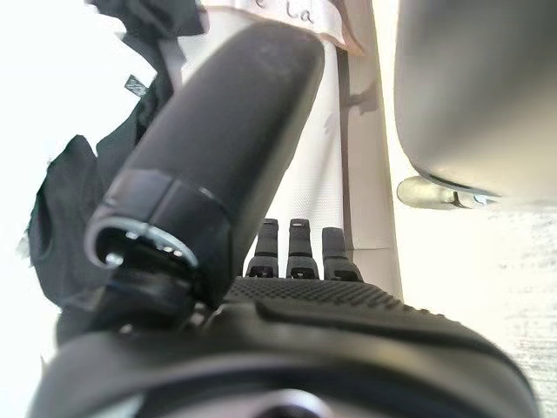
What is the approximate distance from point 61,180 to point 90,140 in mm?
97

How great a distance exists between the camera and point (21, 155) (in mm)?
443

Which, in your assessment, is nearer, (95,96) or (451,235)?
(95,96)

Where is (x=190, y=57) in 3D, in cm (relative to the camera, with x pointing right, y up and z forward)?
(-8.5, 19.2, 34.2)

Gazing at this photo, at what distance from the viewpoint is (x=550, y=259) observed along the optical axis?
1.484 feet

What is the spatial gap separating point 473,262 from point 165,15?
66.8 cm

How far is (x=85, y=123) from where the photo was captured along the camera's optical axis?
405 mm

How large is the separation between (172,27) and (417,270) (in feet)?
2.055

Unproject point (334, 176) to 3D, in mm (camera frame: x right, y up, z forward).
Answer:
(118, 46, 398)

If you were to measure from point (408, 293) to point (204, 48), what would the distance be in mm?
611

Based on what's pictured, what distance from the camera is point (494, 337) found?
0.503 m

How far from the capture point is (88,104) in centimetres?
39.7

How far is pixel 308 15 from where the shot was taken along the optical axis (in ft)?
1.297

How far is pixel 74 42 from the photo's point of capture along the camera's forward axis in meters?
0.376

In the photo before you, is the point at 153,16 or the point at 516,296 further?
the point at 516,296

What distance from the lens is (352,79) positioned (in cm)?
40.5

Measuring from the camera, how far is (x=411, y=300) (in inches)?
22.84

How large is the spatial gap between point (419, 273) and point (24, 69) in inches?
31.49

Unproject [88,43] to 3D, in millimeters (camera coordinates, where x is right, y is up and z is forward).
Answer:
(-237, 230, 375)

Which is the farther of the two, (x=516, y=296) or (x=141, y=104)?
(x=516, y=296)

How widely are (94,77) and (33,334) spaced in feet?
1.697
